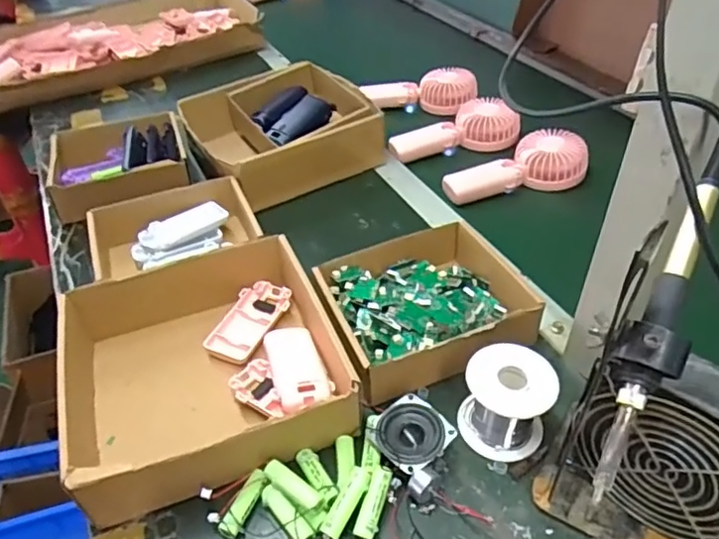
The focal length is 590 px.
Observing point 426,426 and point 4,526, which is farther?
point 4,526

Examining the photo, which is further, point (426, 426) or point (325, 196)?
point (325, 196)

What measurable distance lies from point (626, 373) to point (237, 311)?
361mm

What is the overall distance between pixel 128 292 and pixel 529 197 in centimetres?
47.3

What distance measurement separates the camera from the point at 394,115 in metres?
0.92

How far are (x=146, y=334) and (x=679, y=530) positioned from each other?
45.5 cm

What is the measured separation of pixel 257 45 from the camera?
1.02m

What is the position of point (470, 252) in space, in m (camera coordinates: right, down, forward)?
(0.110, -0.017, 0.586)

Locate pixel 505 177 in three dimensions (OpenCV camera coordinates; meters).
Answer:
(0.176, -0.111, 0.714)

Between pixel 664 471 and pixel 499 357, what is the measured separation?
0.413 ft

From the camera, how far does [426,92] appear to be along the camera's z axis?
2.877 ft

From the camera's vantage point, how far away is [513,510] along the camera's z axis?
16.50 inches

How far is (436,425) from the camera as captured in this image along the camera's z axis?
1.440 feet

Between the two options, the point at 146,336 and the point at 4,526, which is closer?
the point at 146,336

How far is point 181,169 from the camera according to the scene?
703 mm

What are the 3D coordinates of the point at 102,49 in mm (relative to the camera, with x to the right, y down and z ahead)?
(-438, -377, 989)

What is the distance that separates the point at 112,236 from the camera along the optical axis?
2.079 feet

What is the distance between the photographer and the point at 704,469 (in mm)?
348

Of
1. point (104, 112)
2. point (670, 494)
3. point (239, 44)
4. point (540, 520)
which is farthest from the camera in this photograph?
point (239, 44)

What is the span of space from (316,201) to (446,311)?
25.7 cm

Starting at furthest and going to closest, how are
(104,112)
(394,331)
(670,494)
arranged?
1. (104,112)
2. (394,331)
3. (670,494)

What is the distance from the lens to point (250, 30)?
1.01 m

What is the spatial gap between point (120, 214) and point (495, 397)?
44.4 cm
